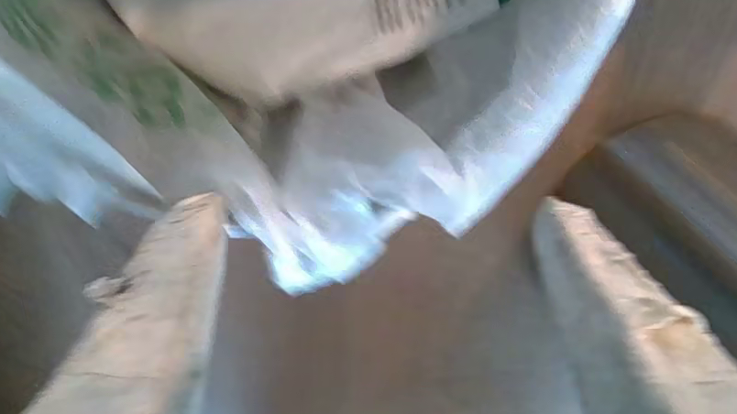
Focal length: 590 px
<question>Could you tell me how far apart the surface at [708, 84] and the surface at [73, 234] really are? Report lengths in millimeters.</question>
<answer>About 634 millimeters</answer>
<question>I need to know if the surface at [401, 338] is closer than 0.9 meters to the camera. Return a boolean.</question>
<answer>True</answer>
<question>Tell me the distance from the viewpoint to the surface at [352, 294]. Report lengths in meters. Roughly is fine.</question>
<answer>About 0.64 meters</answer>
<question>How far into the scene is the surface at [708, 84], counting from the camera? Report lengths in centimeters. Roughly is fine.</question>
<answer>About 62 centimeters</answer>
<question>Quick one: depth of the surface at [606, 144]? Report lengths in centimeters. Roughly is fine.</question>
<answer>About 60 centimeters</answer>
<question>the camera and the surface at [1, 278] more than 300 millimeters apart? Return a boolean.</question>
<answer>True</answer>
